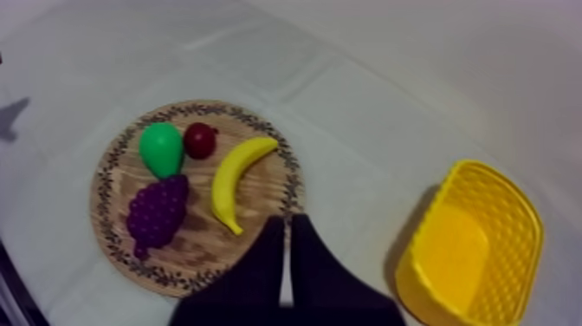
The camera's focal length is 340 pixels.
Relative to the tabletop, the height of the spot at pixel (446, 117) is 0.000 meters.
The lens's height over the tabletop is 0.420 meters.
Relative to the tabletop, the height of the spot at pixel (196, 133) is 0.042 meters.
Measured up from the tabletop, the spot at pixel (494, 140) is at 0.020 meters.
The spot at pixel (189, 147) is 0.028 meters above the tabletop.
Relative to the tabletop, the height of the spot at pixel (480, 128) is 0.022 meters.
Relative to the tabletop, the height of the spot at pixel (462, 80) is 0.080 meters.
